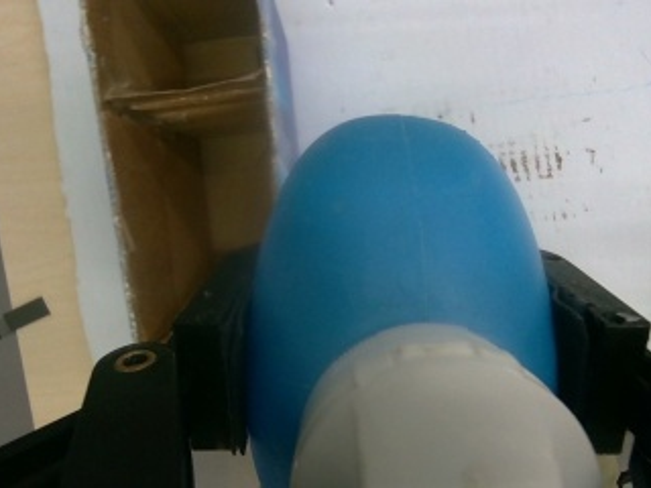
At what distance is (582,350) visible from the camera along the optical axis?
3.03 inches

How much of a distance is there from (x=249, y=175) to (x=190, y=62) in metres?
0.117

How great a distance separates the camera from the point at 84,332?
17.84 inches

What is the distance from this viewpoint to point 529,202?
0.429 metres

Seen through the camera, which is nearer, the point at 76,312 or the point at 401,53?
the point at 401,53

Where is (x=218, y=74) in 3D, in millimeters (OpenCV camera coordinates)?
(-99, -159, 415)

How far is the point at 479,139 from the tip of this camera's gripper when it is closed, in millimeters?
357

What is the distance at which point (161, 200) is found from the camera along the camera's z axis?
327 millimetres

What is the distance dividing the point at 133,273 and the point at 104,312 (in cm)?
20.5

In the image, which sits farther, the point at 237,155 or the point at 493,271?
the point at 237,155

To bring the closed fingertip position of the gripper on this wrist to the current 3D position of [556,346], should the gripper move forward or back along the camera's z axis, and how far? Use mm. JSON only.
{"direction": "back", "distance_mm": 28}

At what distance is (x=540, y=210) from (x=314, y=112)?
0.796ft

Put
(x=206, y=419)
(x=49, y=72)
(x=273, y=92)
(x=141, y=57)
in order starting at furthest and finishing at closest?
(x=49, y=72) > (x=141, y=57) > (x=273, y=92) > (x=206, y=419)

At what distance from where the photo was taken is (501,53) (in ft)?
1.370

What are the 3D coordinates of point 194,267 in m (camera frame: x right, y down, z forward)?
(-0.110, 0.020, 0.377)

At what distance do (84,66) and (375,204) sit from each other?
1.467 feet

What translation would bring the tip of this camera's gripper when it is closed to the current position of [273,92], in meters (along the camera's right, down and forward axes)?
(-0.046, -0.096, 0.150)

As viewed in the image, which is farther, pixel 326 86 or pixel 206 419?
pixel 326 86

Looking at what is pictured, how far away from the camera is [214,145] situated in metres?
0.422

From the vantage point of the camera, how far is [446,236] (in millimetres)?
79

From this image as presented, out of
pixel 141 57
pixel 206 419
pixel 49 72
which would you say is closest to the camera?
pixel 206 419

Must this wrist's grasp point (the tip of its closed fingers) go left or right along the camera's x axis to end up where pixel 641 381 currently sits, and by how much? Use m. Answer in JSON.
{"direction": "right", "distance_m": 0.038}

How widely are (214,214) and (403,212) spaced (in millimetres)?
369

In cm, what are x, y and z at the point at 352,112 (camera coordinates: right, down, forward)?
(2.7, -12.7, 42.4)

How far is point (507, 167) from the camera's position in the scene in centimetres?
42.6

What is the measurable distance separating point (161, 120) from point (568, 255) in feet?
1.286

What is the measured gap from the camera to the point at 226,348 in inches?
3.01
